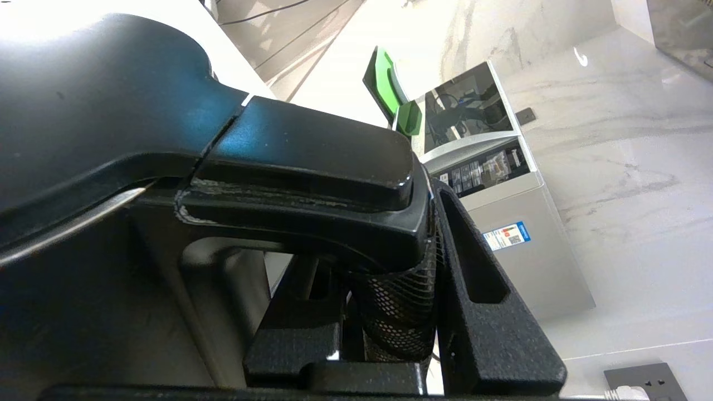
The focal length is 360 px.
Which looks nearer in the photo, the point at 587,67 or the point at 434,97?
the point at 434,97

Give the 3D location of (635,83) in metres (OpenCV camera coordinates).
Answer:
(0.832, -0.365, 1.086)

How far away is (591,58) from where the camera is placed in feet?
4.313

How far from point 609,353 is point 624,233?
274mm

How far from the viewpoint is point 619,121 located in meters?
1.013

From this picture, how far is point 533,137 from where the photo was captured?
3.821 ft

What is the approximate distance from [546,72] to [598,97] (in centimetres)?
34.7

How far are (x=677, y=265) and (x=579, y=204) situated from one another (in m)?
0.248

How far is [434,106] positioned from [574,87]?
69.5cm

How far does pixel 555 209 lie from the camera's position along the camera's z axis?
1.765 ft

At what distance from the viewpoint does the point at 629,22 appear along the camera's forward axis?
1.284m

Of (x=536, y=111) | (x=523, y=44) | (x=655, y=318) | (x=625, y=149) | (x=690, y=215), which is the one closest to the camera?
(x=655, y=318)

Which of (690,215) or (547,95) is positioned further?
(547,95)

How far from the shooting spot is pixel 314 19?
1.517m

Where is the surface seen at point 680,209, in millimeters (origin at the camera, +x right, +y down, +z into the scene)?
(662, 11, 742)

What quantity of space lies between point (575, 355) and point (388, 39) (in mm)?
1151

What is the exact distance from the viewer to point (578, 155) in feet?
3.287

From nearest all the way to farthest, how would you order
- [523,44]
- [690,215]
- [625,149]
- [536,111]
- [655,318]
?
[655,318], [690,215], [625,149], [536,111], [523,44]

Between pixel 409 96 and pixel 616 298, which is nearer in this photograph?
pixel 616 298

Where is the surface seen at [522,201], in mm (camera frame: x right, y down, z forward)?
(235, -3, 524)

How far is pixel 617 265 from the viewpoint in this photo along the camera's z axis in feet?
2.400

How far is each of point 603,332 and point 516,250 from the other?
10.28 inches

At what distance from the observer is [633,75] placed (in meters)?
1.118
